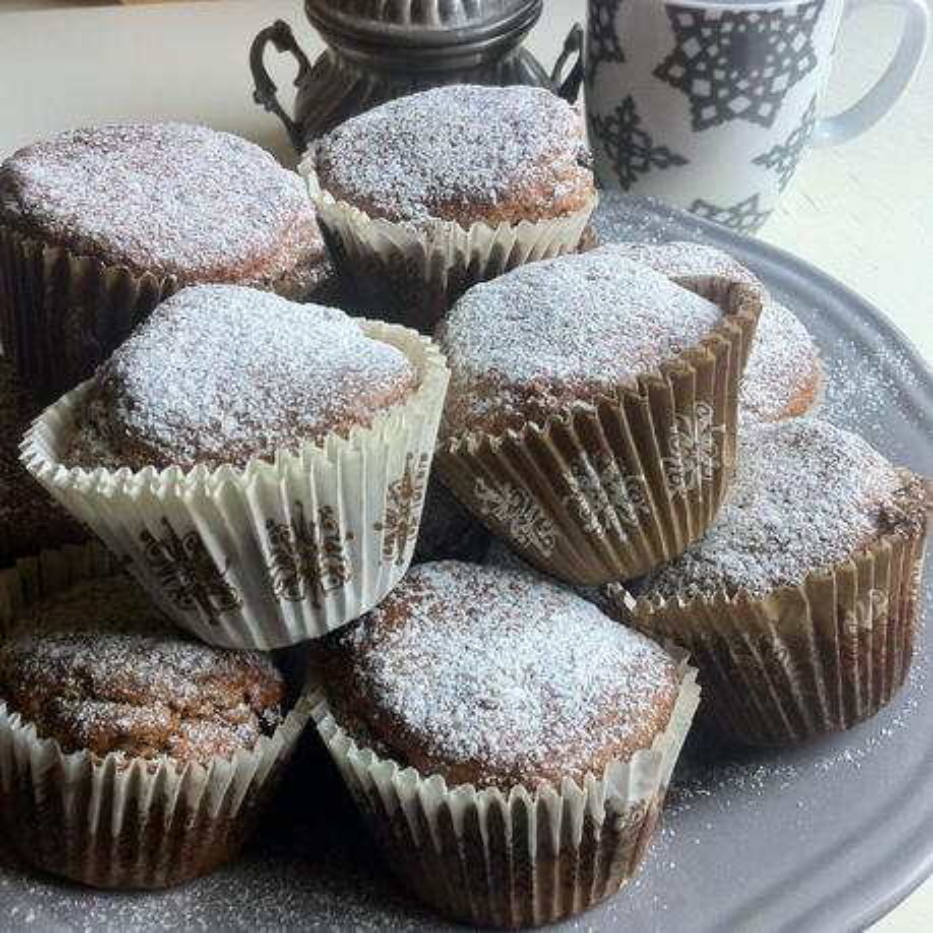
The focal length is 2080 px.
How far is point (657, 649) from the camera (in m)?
0.386
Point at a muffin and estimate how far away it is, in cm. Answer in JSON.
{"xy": [251, 460], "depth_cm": 36.0}
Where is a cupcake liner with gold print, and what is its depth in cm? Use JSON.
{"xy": [263, 517], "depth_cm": 36.2}
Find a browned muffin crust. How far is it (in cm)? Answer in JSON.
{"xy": [496, 679], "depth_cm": 37.0}
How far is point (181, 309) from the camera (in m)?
0.390
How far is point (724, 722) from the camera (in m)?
0.403
